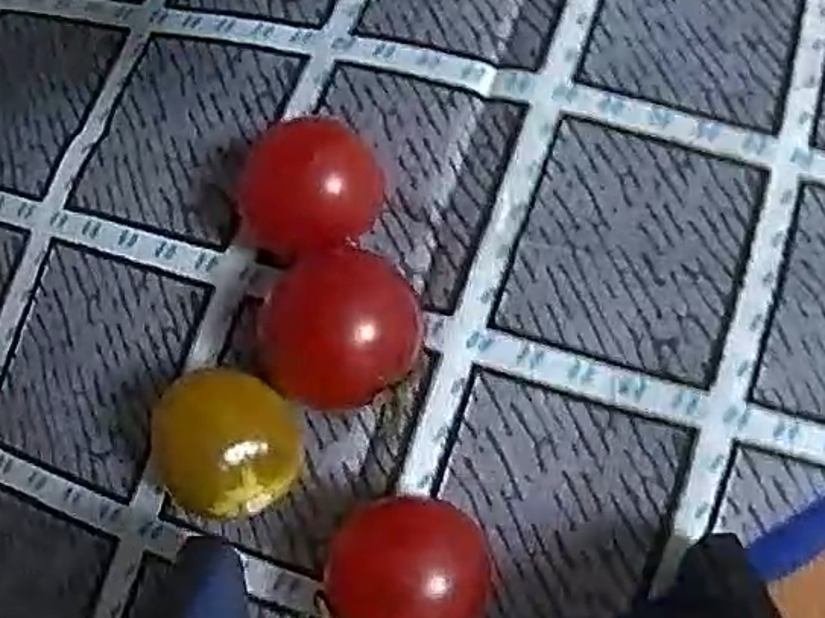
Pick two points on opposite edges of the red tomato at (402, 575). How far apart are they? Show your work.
Real size ≈ 2.2 cm
Endpoints: (322, 563), (494, 590)
Apparent size = sqrt((494 - 322)^2 + (590 - 563)^2) = 174 px
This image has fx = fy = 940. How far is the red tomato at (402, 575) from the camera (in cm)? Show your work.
Distance from the camera = focal length * real size / apparent size = 940 * 2.2 / 174 = 11.9 cm
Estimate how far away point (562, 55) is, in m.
0.148
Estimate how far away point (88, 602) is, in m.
0.134
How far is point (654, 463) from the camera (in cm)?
13.0
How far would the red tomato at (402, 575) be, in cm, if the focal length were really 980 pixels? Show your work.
Distance from the camera = focal length * real size / apparent size = 980 * 2.2 / 174 = 12.4 cm
